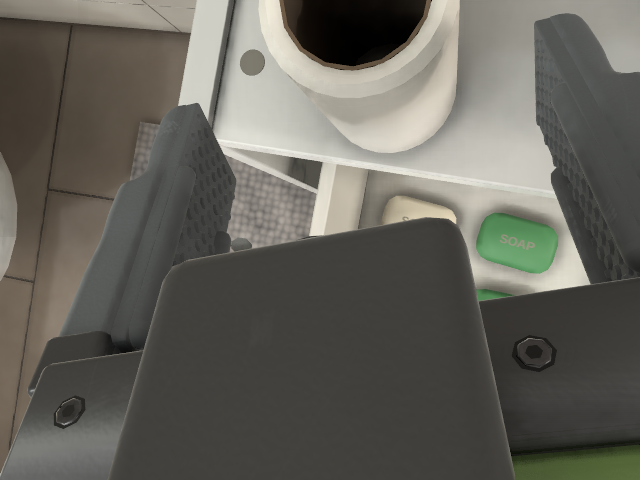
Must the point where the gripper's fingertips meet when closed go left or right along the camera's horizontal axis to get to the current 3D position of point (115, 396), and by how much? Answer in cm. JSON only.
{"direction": "left", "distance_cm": 4.0}

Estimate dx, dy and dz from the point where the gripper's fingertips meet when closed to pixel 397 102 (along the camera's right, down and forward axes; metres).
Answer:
(0.010, -0.006, 0.018)

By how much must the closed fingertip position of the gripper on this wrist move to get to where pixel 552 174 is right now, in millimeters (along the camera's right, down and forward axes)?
(40, 20, -21)

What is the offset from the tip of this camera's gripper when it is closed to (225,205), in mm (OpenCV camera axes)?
(-38, 25, 5)

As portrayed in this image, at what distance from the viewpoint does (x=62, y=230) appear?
48.57 inches

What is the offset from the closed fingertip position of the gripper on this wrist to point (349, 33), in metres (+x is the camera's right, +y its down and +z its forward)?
(-0.001, -0.046, 0.074)

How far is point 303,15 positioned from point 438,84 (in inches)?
1.86

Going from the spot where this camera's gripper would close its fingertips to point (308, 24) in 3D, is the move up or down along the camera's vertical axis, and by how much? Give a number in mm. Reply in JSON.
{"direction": "up", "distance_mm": 35}

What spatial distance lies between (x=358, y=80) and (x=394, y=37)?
0.10m

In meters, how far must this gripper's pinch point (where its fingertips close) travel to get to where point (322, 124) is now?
0.11

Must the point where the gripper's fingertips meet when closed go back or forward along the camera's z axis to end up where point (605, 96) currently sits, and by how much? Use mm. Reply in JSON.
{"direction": "back", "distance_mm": 46}

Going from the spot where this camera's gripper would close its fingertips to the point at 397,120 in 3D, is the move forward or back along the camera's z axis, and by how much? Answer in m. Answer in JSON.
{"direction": "forward", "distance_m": 0.039}

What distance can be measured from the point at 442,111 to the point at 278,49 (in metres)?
0.08

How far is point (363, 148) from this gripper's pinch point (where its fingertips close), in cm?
9.8

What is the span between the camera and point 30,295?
49.12 inches

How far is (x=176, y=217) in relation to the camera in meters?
0.12

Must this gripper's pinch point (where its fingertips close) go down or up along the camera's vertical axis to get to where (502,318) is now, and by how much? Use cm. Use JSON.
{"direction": "down", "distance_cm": 4.4}

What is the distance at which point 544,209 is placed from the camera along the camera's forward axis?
47.2 centimetres

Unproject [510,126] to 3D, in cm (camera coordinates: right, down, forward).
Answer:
(7.9, -4.7, 24.2)

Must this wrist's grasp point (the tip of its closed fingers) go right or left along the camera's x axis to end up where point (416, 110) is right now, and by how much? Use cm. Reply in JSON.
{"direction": "right", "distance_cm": 1.9}
